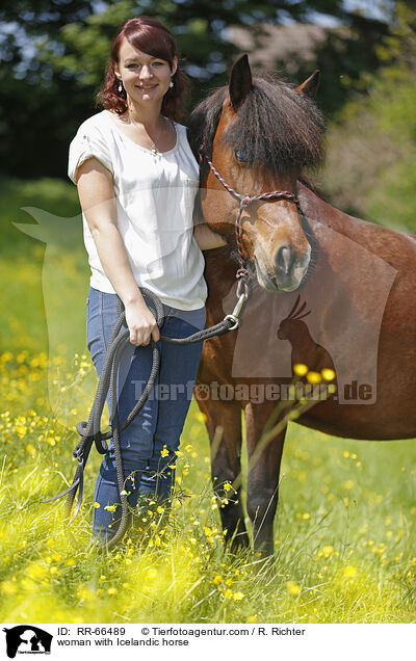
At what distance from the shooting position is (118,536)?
438 cm

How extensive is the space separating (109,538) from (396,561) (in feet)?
9.02

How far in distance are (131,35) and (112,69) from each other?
0.29 m

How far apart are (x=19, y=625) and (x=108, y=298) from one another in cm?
120

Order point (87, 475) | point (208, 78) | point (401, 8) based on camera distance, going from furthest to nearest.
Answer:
point (208, 78), point (401, 8), point (87, 475)

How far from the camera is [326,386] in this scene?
5633 millimetres

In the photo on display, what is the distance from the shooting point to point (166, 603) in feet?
13.7

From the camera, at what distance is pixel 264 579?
488 cm

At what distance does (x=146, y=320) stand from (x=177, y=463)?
1.40 metres

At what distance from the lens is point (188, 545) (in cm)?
462

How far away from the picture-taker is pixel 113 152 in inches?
164

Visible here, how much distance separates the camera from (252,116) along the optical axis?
455 cm

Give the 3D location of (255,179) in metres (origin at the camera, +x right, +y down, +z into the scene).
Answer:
(0.18, -0.58, 4.54)

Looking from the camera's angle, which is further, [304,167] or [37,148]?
[37,148]

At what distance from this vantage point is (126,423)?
433 cm

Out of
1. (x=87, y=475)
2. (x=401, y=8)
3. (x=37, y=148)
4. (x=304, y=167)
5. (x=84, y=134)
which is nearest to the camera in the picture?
(x=84, y=134)

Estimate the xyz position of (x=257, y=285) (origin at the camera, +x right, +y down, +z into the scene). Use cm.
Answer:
(22, -20, 522)

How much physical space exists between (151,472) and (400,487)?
5.40 metres

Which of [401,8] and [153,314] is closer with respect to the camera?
[153,314]

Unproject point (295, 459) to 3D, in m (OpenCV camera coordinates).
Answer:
(0.78, 1.15, 10.62)

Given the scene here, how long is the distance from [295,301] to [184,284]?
0.99 meters

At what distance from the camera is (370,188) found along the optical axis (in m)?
26.1

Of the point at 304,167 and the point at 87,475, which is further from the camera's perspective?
the point at 87,475
